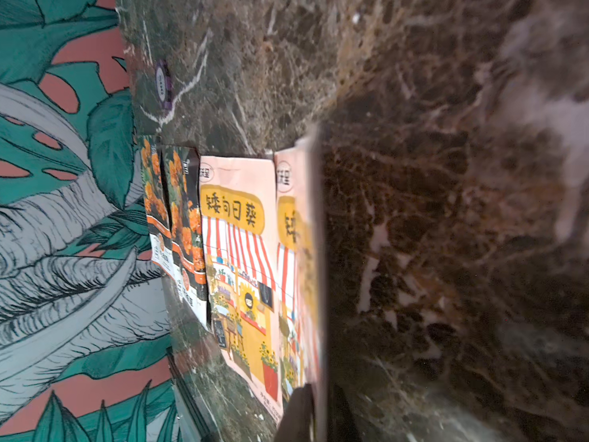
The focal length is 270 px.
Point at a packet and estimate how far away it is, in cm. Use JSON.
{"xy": [236, 182], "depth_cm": 17.3}
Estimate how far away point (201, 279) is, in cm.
25.3
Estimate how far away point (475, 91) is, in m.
0.069
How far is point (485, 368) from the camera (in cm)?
7.9
